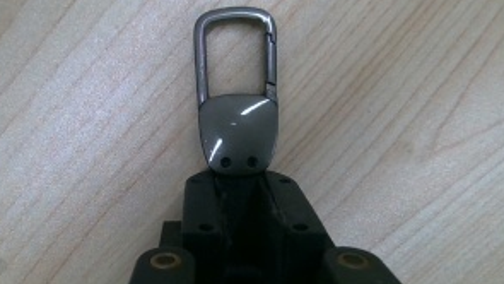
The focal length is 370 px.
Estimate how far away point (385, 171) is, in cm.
10.7
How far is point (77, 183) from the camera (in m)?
0.106
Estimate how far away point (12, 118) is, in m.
0.102
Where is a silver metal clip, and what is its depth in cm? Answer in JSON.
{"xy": [238, 117], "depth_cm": 8.2}
